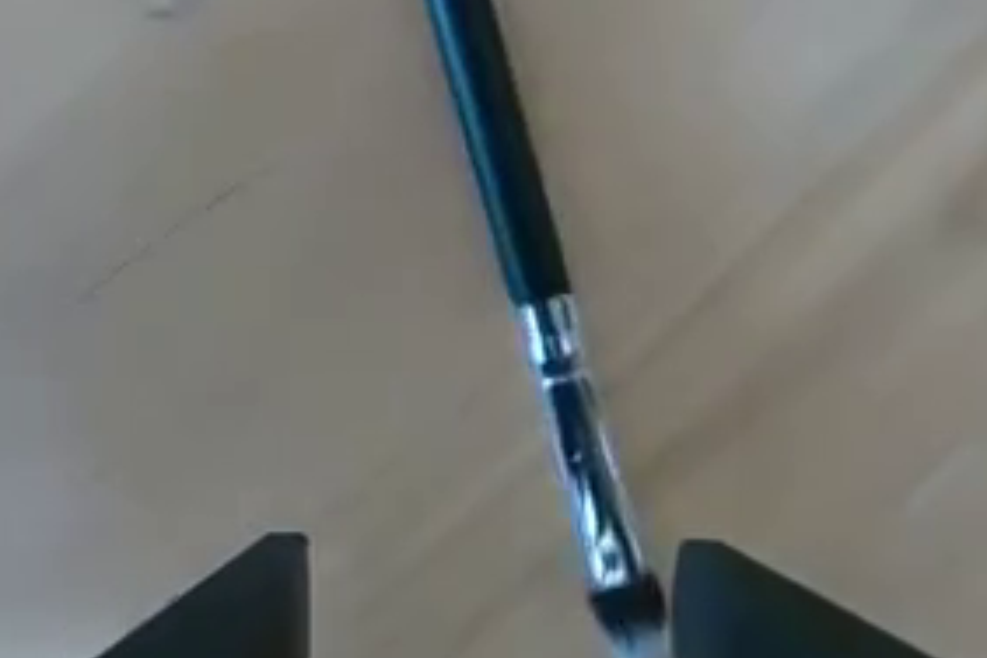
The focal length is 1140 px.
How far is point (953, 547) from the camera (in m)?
0.121
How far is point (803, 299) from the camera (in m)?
0.115
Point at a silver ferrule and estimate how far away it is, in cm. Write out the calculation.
Location: (600, 509)
Opposite edges: (541, 301), (621, 587)
Apparent size = sqrt((621 - 541)**2 + (587 - 301)**2) = 297 px
Actual size ~ 3.1 cm
Distance = focal length * actual size / apparent size = 1140 * 3.1 / 297 = 11.9 cm
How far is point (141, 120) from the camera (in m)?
0.108
